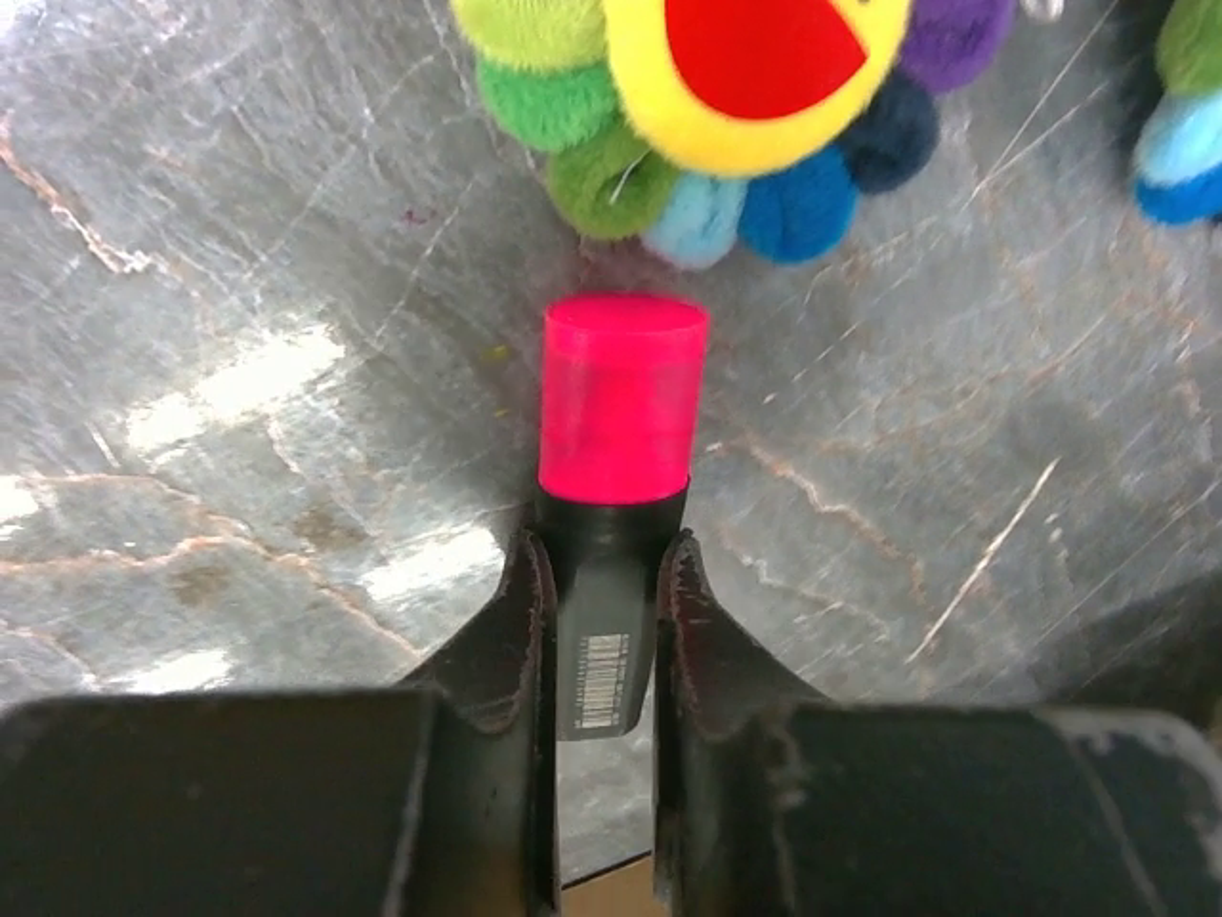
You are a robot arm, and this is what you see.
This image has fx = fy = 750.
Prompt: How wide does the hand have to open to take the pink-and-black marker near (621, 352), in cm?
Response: Approx. 2.5 cm.

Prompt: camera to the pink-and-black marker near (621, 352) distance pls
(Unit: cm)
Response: Approx. 11.0 cm.

